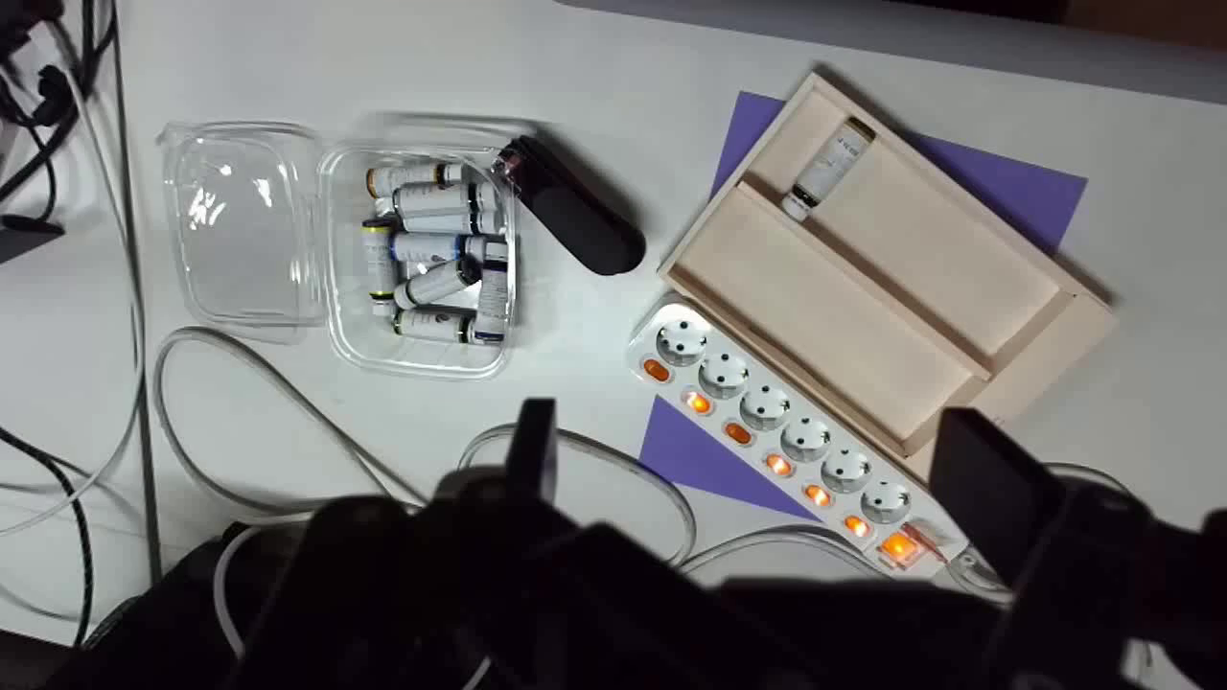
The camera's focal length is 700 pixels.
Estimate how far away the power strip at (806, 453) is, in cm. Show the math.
Actual size ~ 31.0 cm
Edge pixels: (642, 324), (946, 563)
Size in the image = sqrt((946 - 642)**2 + (563 - 324)**2) = 387 px
Distance from the camera = focal length * actual size / size in the image = 700 * 31.0 / 387 = 56.1 cm
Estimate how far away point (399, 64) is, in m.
0.541
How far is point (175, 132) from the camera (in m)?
0.581
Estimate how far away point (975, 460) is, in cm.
14.3
